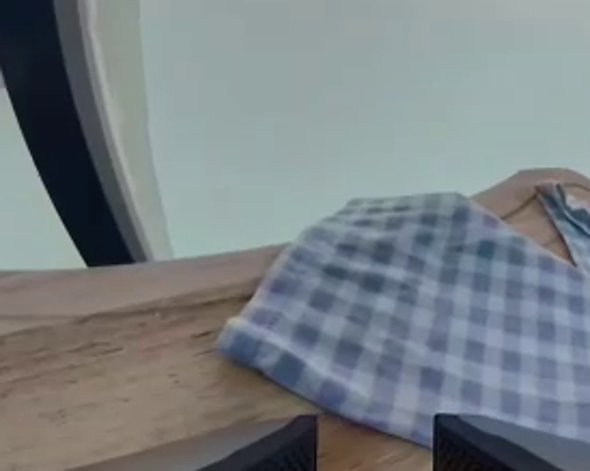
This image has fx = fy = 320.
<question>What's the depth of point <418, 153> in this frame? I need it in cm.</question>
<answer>Roughly 67.5 cm.</answer>
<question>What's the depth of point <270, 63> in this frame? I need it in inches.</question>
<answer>19.0 in or so.</answer>
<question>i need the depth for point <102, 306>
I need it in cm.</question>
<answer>It's 16.2 cm away.</answer>
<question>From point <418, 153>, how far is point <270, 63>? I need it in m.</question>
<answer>Roughly 0.375 m.</answer>
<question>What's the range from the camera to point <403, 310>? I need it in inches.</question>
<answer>6.3 in from the camera.</answer>
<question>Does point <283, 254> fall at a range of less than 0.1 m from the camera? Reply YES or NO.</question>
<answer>NO</answer>
